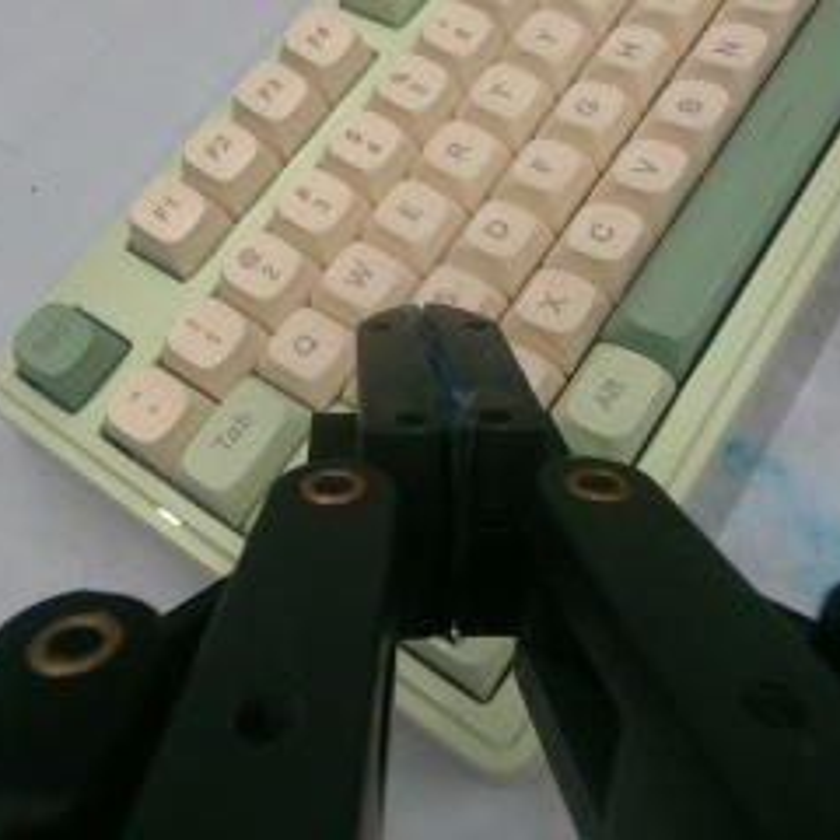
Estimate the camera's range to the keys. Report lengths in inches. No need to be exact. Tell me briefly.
About 6 inches.
